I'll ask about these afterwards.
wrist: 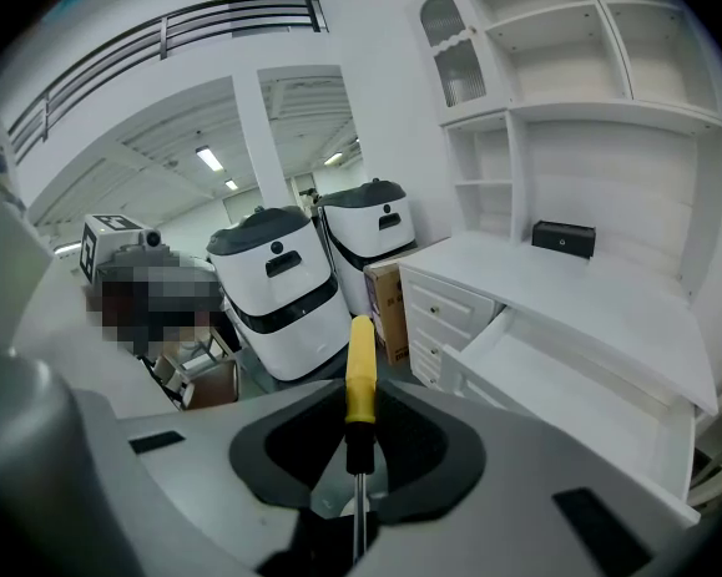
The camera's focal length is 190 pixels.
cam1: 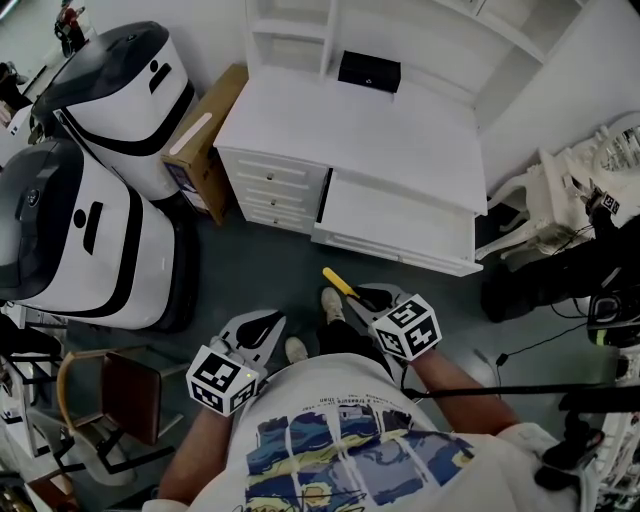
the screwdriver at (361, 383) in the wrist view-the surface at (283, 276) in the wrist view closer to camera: The screwdriver at (361, 383) in the wrist view.
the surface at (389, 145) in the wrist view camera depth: 1184 mm.
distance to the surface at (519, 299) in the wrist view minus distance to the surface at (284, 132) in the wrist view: -2475 mm.
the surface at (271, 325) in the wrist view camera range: 789 mm.
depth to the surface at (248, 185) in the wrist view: 4196 mm.
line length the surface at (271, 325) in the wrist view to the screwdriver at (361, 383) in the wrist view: 785 mm.
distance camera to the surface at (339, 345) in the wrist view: 1049 mm.
